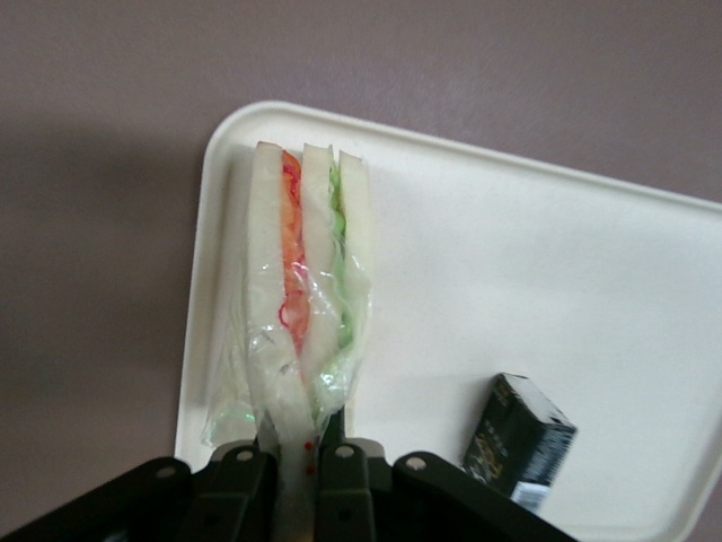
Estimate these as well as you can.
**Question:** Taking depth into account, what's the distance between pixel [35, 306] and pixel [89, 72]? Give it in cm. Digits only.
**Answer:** 12.0

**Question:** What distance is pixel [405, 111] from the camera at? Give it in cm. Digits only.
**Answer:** 22.6

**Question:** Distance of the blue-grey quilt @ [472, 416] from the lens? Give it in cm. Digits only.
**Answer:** no blue-grey quilt in this image

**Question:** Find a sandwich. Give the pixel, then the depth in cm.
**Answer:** [299, 250], 15.5 centimeters

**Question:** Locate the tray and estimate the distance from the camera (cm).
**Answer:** [508, 272], 25.8 centimeters

